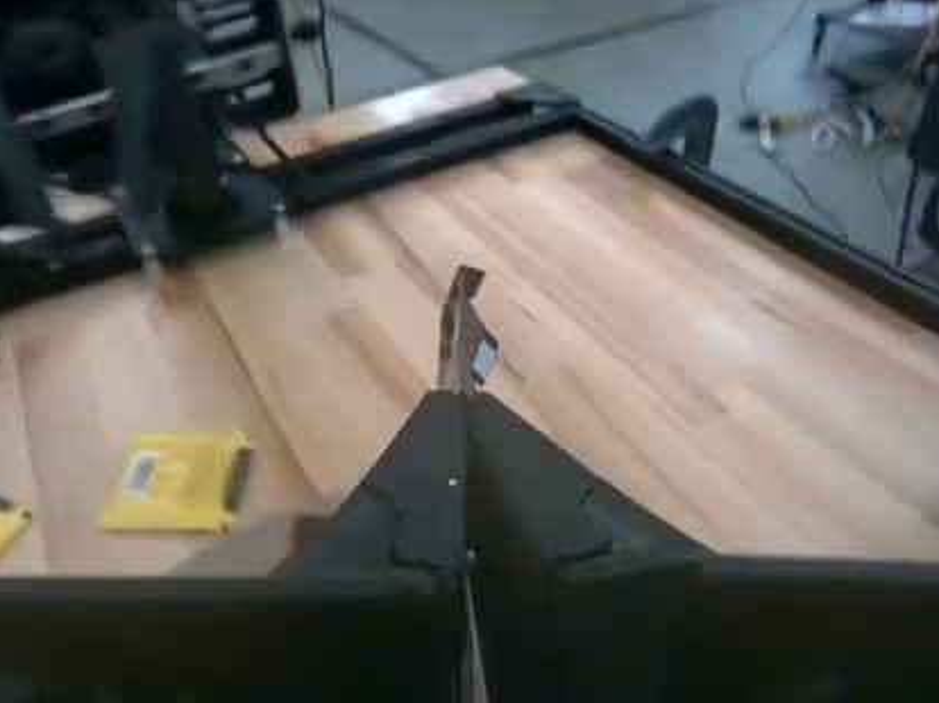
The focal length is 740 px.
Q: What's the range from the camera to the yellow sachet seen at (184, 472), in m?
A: Depth: 0.407 m.
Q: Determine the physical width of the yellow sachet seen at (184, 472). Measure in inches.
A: Best guess: 2.8 in.
